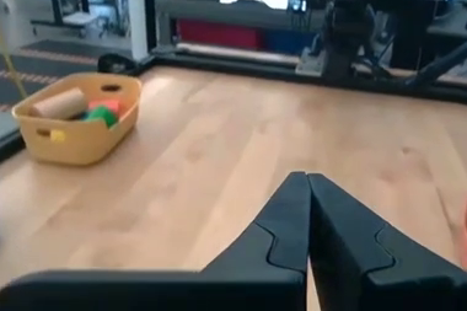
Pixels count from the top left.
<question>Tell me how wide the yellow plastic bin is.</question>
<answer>152 mm, roughly.</answer>
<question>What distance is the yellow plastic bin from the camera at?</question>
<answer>It's roughly 428 mm from the lens.</answer>
